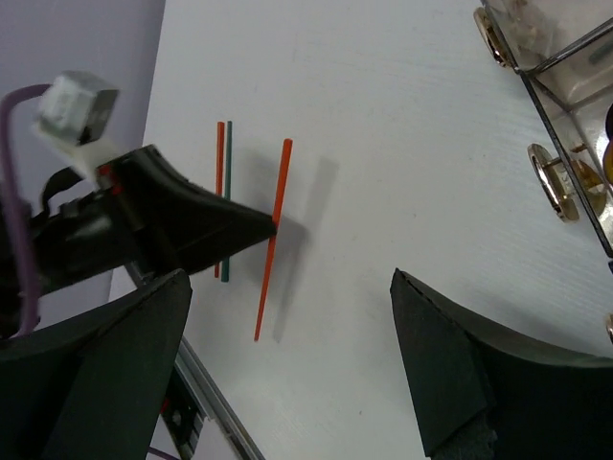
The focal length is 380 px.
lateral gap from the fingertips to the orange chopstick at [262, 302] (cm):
left 3.9
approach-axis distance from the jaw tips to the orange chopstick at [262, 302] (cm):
10.7
